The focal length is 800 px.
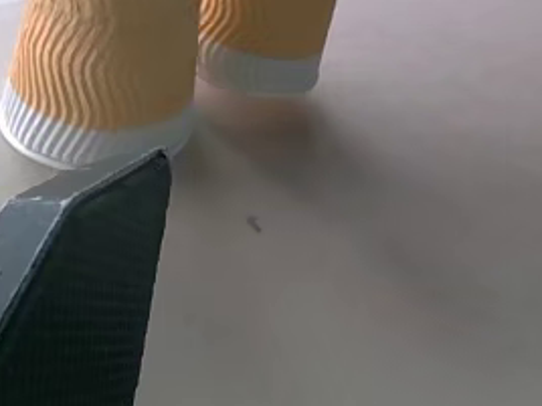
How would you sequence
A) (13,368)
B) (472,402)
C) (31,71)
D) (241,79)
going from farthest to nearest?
(241,79), (31,71), (472,402), (13,368)

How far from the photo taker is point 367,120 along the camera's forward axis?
1.232 feet

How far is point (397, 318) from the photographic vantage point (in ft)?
0.905

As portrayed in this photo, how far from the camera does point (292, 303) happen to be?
10.61 inches

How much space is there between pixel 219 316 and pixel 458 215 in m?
0.124

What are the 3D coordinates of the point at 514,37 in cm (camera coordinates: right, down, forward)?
(15.8, -10.7, 50.0)

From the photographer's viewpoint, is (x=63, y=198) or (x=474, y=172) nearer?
(x=63, y=198)

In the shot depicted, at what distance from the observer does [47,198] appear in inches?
3.05

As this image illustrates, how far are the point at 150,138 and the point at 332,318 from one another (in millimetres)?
96

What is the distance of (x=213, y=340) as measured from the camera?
249 mm

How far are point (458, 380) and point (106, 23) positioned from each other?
164 mm

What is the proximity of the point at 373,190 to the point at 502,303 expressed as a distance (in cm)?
7.1

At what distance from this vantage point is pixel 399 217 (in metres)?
0.322

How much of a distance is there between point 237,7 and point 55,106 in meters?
0.081

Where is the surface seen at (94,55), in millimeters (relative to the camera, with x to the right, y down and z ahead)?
(-59, -50, 275)

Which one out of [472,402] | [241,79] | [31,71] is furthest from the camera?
[241,79]

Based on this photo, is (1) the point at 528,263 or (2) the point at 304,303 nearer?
(2) the point at 304,303

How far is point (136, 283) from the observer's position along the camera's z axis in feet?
0.295

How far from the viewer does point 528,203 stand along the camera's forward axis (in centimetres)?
35.1

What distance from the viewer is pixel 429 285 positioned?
29.3cm

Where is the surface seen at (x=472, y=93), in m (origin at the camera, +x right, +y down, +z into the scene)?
(0.109, -0.059, 0.423)

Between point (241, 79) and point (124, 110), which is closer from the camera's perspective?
point (124, 110)

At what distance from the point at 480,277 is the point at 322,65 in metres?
0.154
